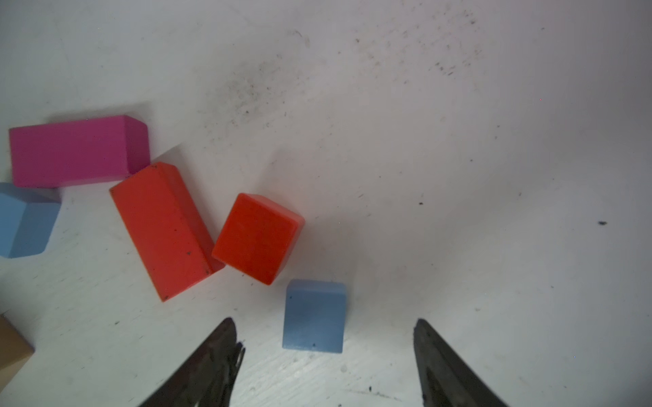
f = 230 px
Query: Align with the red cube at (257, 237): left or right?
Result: Left for the red cube at (257, 237).
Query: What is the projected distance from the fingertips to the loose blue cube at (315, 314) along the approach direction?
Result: About 1.6 centimeters along the axis.
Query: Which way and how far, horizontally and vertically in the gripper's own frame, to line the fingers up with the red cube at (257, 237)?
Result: Move 3.3 centimeters to the left and 2.7 centimeters up.
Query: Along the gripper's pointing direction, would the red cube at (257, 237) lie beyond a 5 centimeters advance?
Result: no
